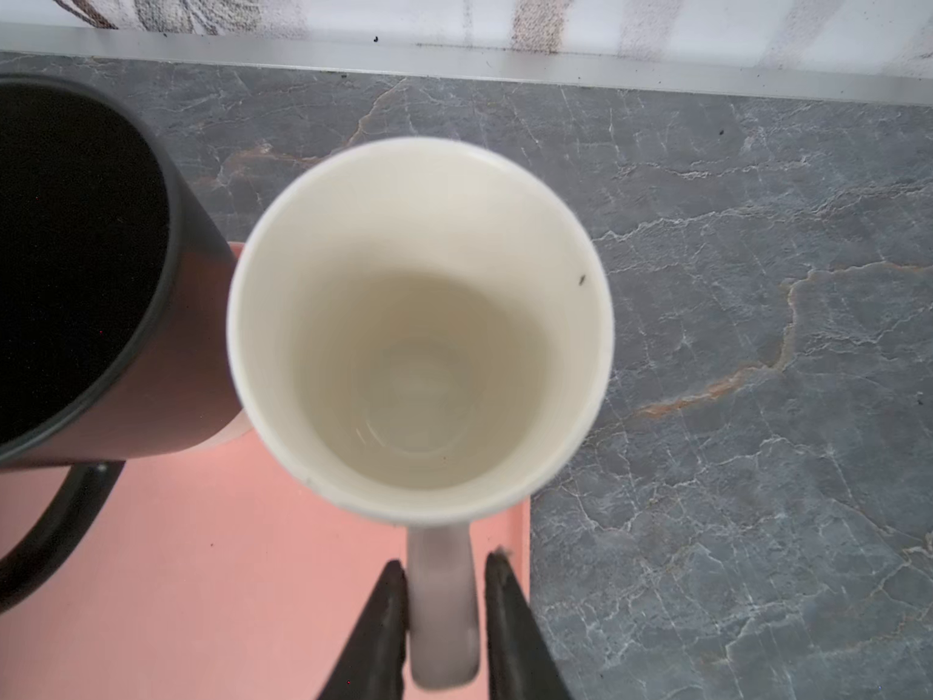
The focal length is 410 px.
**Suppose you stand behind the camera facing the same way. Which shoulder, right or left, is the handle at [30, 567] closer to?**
Left.

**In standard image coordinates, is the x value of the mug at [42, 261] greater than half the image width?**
No.

